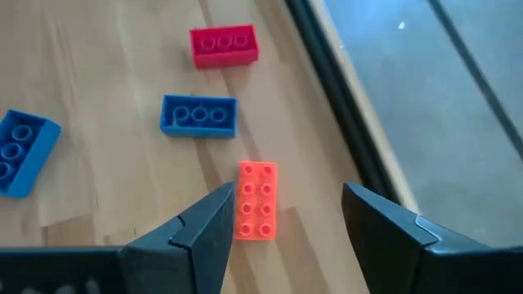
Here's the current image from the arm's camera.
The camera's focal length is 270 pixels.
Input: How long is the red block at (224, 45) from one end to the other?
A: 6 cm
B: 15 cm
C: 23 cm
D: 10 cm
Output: A
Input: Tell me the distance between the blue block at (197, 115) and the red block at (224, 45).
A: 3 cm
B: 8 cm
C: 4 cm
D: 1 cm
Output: B
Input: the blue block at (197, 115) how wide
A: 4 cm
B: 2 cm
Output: A
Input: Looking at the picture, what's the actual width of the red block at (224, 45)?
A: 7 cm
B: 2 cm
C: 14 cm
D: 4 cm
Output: D
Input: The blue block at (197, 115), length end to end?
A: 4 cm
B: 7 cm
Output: B
